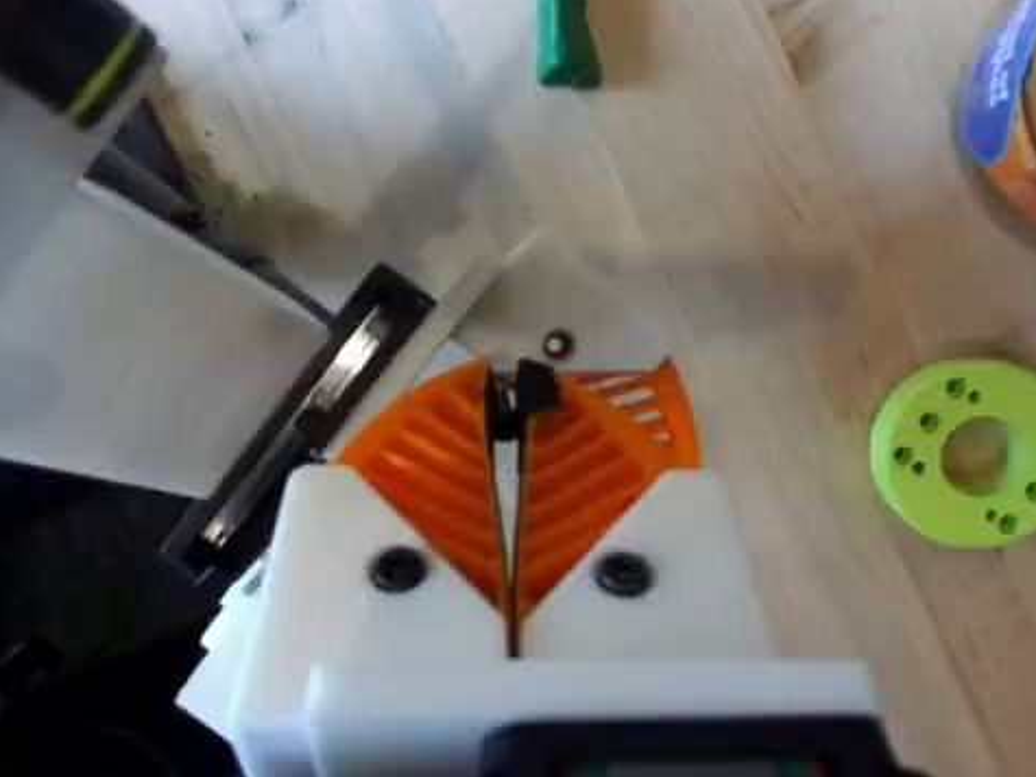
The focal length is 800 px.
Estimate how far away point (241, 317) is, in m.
0.20
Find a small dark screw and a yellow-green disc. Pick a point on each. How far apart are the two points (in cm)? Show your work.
Small dark screw: pixel (559, 343), depth ≈ 22.7 cm
Yellow-green disc: pixel (986, 516), depth ≈ 37.7 cm
Offset across the image ≈ 22.7 cm
Depth offset = 37.7 − 22.7 = 15.0 cm
Total distance = √(offset across the image² + depth offset²) = √(22.7² + 15.0²) = 27.2 cm
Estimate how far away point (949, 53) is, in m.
0.36
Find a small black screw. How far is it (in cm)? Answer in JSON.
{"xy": [400, 564], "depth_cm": 13.9}
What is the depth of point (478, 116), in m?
0.39
